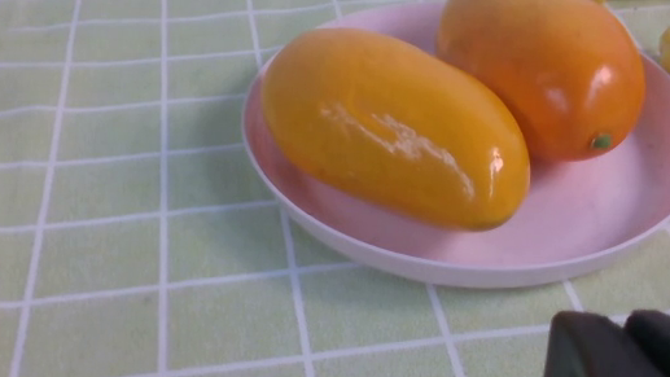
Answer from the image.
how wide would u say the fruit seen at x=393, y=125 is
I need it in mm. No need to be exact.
Roughly 60 mm.
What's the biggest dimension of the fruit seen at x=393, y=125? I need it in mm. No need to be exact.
Roughly 107 mm.
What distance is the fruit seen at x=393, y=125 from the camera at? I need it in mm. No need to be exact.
Roughly 267 mm.
